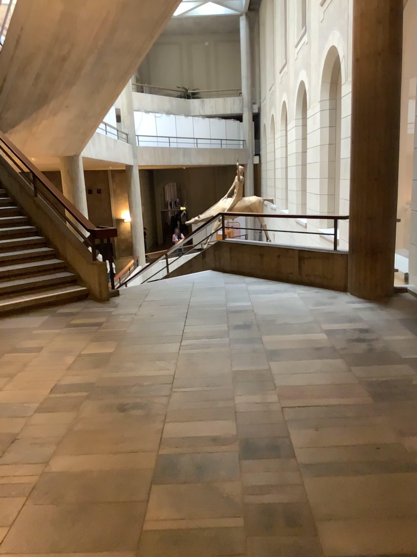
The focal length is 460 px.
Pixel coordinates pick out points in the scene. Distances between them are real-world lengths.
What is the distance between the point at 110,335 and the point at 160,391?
4.89ft

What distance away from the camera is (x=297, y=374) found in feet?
11.5

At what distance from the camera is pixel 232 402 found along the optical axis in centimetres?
313

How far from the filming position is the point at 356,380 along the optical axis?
132 inches

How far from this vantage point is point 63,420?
2.98 m

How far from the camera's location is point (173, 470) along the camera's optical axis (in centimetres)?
242

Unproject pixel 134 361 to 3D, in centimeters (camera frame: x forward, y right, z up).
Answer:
(393, -62, -76)

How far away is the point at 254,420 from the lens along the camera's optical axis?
9.49ft

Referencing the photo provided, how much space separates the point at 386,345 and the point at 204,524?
99.5 inches

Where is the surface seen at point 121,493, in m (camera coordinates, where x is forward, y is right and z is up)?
(2.25, -0.42, -1.08)

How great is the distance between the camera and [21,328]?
4.92 m

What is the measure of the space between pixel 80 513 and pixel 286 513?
945 millimetres

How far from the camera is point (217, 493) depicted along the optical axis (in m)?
2.22

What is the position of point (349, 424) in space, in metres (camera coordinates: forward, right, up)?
(2.78, 0.86, -0.91)

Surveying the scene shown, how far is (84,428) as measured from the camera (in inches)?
113

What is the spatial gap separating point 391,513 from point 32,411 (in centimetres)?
226
